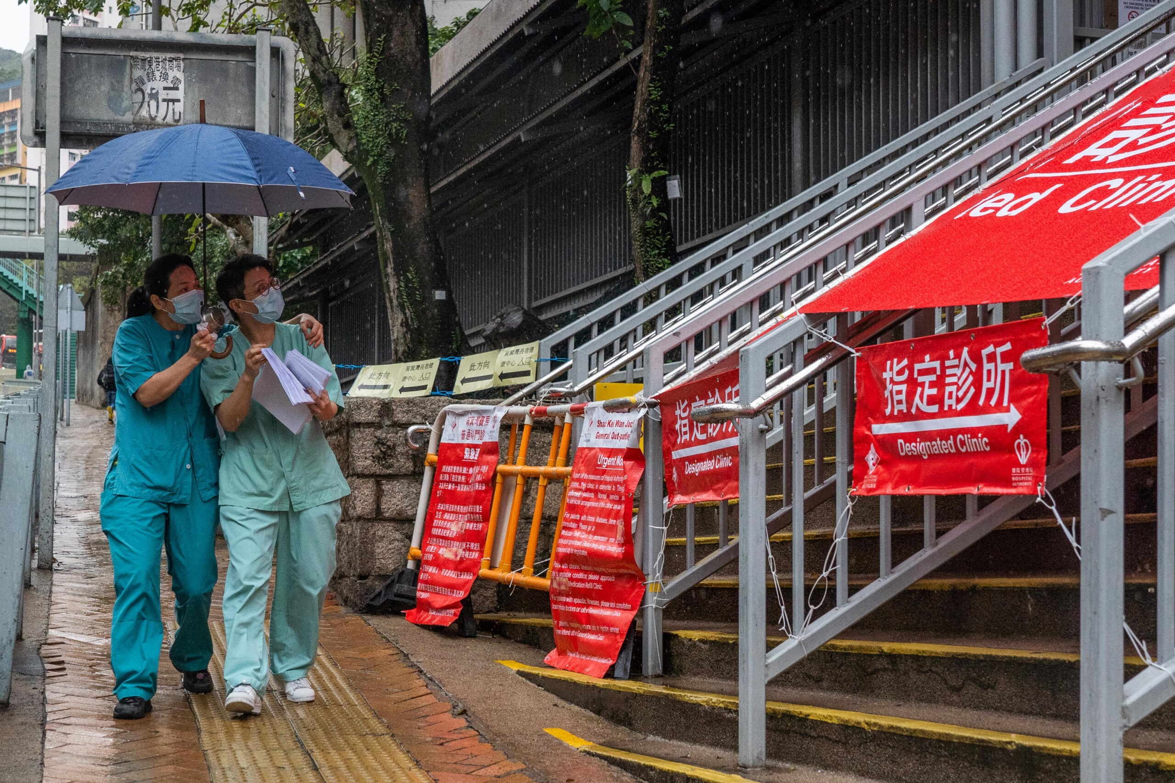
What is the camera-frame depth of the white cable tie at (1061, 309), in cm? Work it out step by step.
Opposite edges: (1042, 327), (1081, 292)
Real size across the line of sight ≈ 14.7 cm
Size in pixels = √((1081 - 1042)² + (327 - 292)²) = 52 px
Focal length ≈ 1210 px
Depth = focal length · real size / size in pixels = 1210 · 14.7 / 52 = 342.1 cm
